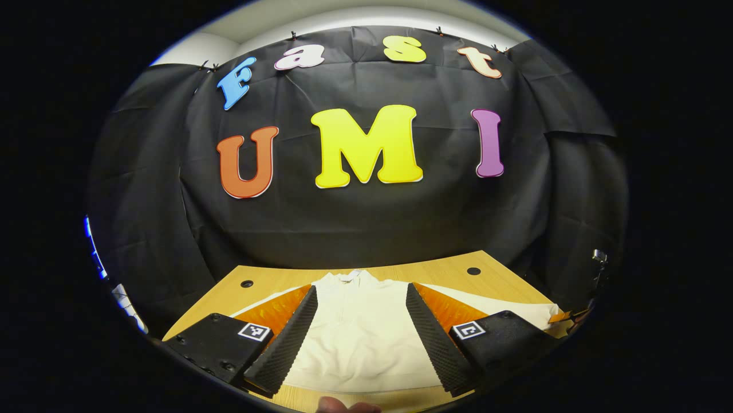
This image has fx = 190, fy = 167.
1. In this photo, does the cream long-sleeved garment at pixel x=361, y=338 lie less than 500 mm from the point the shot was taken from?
yes
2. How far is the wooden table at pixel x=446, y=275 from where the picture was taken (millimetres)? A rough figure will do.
542 mm
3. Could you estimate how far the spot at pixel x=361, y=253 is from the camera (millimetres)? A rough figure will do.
642 mm
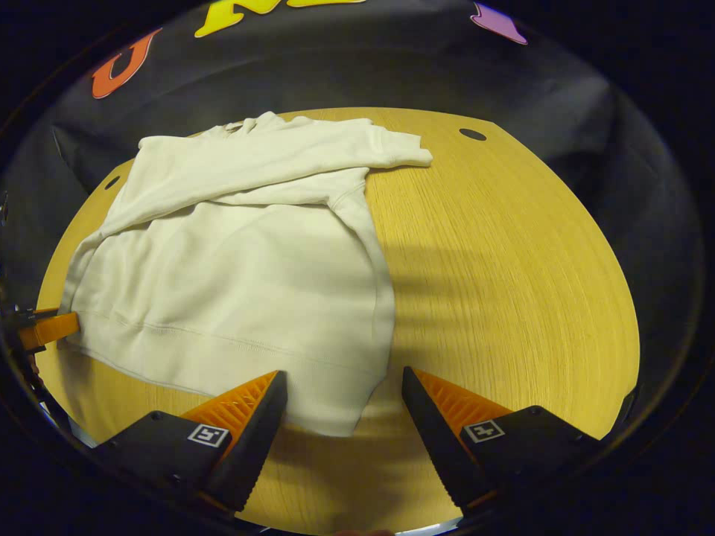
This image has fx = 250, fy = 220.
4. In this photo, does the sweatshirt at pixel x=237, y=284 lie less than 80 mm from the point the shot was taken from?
no
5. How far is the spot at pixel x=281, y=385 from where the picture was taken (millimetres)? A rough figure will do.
129 mm
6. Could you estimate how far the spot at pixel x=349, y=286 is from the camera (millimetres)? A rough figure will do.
188 mm
